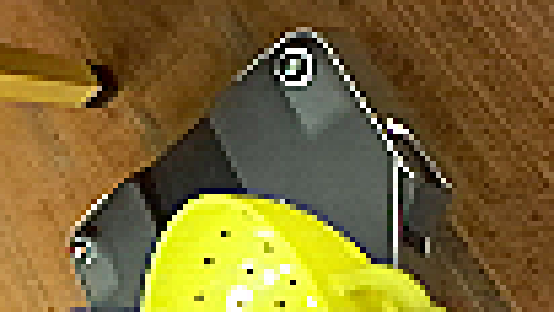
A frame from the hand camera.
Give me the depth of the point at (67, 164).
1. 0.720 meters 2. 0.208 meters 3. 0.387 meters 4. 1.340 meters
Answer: 4
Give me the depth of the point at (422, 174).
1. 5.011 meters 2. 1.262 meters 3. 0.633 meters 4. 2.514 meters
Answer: 3
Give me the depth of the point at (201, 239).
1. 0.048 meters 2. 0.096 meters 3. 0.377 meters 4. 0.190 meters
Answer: 4
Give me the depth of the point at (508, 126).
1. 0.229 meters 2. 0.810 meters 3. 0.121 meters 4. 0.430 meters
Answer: 2
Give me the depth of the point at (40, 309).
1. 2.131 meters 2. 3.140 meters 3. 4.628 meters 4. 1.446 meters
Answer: 4
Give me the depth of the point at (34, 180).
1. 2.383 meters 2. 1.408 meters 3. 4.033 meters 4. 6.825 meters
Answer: 2
